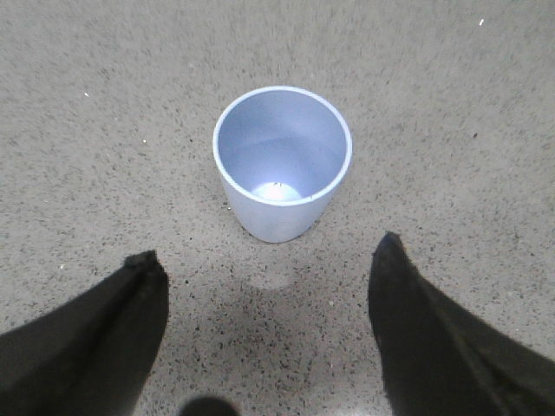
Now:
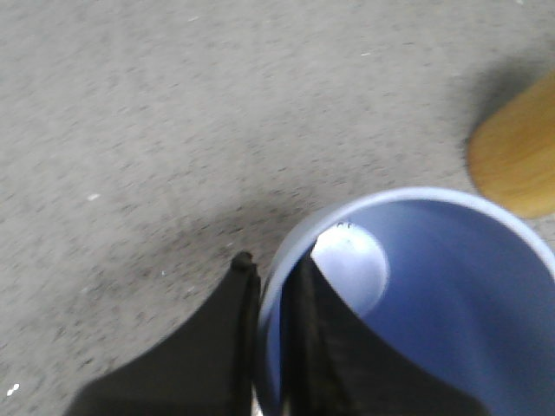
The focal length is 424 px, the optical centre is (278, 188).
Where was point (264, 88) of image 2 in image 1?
[441, 35]
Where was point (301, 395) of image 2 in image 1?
on the gripper
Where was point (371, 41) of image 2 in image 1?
[525, 21]
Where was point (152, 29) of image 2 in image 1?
out of view
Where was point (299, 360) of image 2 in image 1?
on the gripper
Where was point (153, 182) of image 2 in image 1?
[355, 74]
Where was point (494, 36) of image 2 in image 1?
out of view
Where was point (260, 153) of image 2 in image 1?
[433, 73]
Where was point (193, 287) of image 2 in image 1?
[375, 142]
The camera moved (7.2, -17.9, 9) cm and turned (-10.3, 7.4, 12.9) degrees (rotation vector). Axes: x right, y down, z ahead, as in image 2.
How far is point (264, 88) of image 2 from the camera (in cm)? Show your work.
Match in image 1: (441, 35)
Lens distortion: small
Without the rotation = (441, 35) rotated by (10.3, -7.4, -12.9) degrees = (345, -79)
Parallax in y = -79 - 88 = -167 px
Pixels from centre = -79 - 188 = -267 px
Depth = (focal length · move down - pixels from centre · move ahead) / parallax = (424 · (-17.9) - (-267) · 9) / (-167) = (-7589.6 - (-2403)) / (-167) = -5186.6 / (-167) = 31.1 cm
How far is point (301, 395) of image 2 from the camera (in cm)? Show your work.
Match in image 1: it moves with the camera, so can't triangulate
Estimated depth ≈ 8.2 cm
